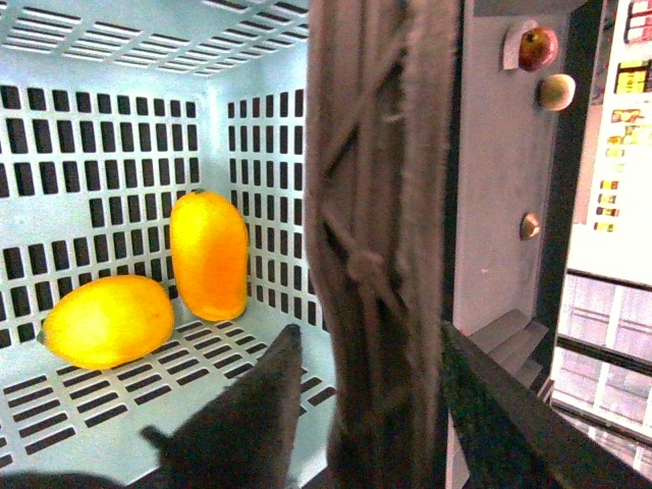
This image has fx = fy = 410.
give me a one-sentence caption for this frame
Two yellow-orange fruits sit in a slotted white basket behind a blurry brown gripper part.
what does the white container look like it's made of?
plastic
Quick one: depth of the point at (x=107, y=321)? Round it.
The depth is 27 centimeters.
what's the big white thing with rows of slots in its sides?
a basket
